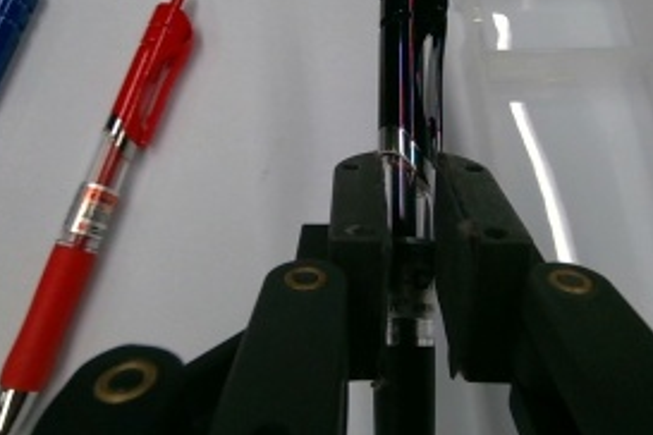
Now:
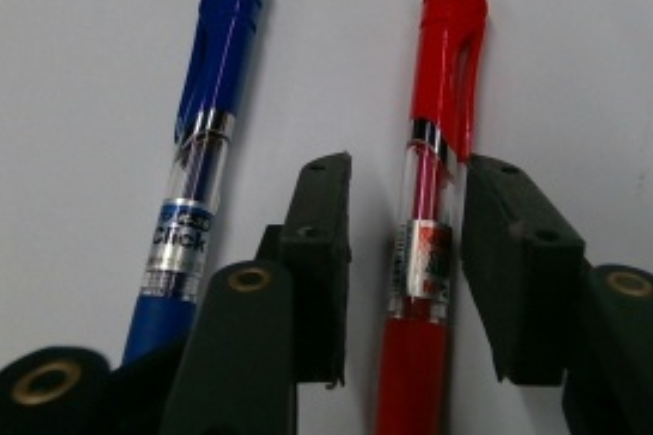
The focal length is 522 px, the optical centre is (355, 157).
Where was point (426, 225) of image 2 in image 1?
[97, 188]
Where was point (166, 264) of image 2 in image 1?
out of view
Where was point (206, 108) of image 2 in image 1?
out of view
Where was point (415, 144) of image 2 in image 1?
[106, 131]
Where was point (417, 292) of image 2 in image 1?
[75, 230]
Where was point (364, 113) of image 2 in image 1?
[91, 102]
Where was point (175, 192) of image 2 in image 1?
out of view
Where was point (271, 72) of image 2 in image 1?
[30, 61]
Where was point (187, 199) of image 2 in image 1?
out of view
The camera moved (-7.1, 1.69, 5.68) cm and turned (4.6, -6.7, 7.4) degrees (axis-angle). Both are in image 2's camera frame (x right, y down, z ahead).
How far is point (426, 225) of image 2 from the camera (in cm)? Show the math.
Match in image 1: (97, 188)
Lens distortion: small
With the camera's turn undone = (97, 188) rotated by (-4.6, 6.7, -7.4) degrees = (175, 256)
Disparity in x = 175 - 426 = -251 px
Pixels from centre = 175 - 355 = -180 px
Depth = (focal length · move right - pixels from centre · move ahead) / disparity = (522 · (-7.1) - (-180) · 5.68) / (-251) = (-3706.2 - (-1022.4)) / (-251) = -2683.8 / (-251) = 10.7 cm
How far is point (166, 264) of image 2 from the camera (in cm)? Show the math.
Match in image 1: out of view, so can't triangulate
Depth ≈ 10.6 cm
